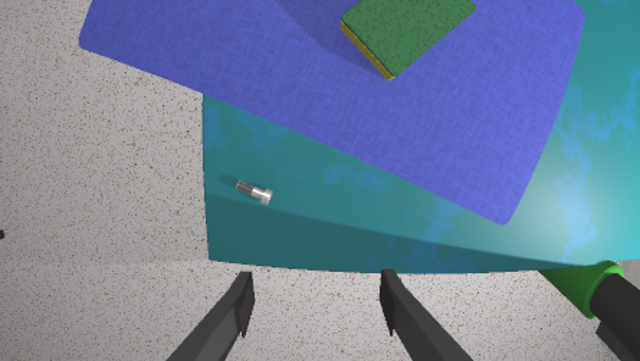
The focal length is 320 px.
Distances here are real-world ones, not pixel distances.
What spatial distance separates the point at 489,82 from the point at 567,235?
0.22 m

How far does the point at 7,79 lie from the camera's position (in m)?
0.89

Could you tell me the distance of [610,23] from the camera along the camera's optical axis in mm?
248

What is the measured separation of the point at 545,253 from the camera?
12.53 inches

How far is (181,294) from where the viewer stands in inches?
41.34

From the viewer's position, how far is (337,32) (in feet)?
0.91

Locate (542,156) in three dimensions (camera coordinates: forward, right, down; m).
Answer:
(0.293, 0.248, -0.027)

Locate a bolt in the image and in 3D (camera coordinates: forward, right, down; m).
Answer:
(255, 192), at (0.304, -0.063, 0.011)

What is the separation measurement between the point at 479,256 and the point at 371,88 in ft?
0.72

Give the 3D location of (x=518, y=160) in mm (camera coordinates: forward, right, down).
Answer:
(295, 213, -22)

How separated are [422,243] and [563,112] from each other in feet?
0.73

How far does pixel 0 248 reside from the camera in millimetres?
1100

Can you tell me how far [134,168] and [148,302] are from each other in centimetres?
54.3

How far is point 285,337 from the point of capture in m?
1.07

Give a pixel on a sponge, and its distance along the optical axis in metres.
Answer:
(406, 16), 0.236 metres

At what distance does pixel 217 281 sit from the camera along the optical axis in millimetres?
1026
